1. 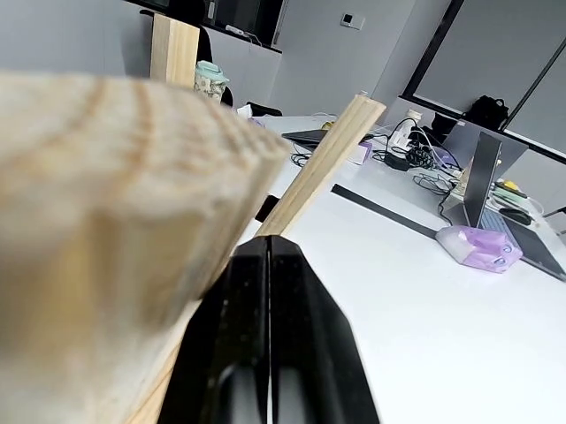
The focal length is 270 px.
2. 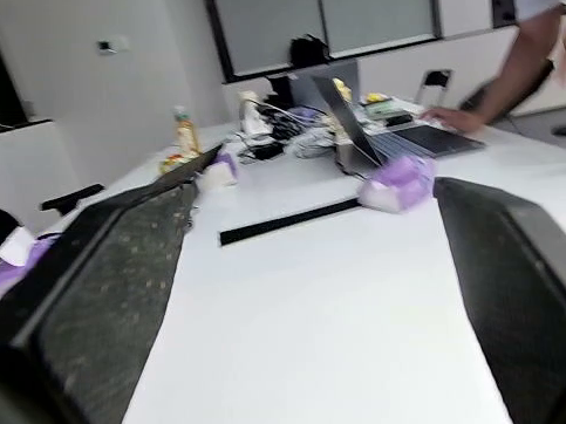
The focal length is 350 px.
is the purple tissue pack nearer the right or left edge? right
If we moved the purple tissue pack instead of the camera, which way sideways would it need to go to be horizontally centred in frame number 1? left
